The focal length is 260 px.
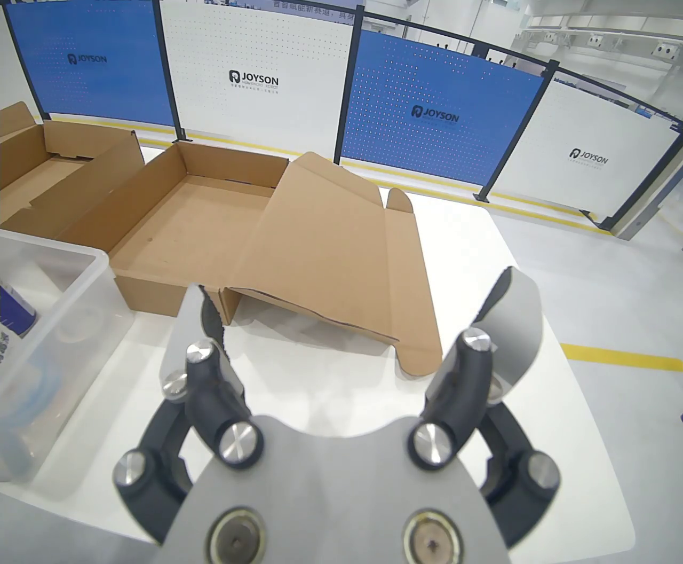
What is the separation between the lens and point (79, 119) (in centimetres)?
222.6

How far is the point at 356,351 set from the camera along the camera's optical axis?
0.996 feet

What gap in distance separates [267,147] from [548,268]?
99.88 inches

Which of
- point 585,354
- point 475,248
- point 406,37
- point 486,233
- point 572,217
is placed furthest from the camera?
point 572,217

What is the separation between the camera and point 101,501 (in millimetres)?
176

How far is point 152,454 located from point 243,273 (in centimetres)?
22.0

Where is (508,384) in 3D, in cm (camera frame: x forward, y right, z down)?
(8.0, 5.4, 3.6)

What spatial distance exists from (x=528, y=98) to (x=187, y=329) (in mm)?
2700

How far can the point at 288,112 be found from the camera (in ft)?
7.010

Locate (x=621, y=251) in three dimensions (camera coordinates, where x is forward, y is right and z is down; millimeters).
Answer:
(2175, 2573, -182)

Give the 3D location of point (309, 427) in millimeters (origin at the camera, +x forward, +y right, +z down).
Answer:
(242, -31, 150)

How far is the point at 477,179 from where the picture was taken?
2382mm

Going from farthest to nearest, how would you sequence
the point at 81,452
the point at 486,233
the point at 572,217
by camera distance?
the point at 572,217 → the point at 486,233 → the point at 81,452

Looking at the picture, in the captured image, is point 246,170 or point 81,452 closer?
point 81,452

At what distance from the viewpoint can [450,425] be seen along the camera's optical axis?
62 millimetres

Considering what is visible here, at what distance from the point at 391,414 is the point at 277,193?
33.1 cm

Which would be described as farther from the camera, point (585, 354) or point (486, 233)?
point (585, 354)

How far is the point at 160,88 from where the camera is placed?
2.029m

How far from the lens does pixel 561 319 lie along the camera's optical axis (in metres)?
1.477

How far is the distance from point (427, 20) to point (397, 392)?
2916 millimetres

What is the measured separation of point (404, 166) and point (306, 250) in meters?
2.361

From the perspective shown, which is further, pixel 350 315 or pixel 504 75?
pixel 504 75

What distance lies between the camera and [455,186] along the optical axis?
2479 millimetres
